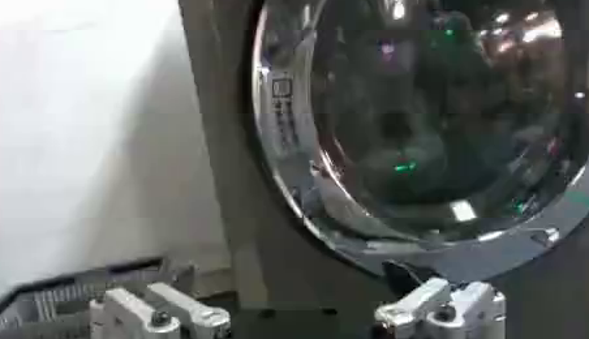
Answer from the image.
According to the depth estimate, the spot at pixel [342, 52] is 21.5 in from the camera.
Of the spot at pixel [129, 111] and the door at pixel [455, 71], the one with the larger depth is the spot at pixel [129, 111].
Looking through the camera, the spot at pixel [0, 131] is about 51.7 in away.
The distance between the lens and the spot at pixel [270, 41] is 20.1 in.
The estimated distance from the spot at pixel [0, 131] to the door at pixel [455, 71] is 53.8 in.
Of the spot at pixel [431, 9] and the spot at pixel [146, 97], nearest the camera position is the spot at pixel [431, 9].
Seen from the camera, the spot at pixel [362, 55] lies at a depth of 21.9 in.
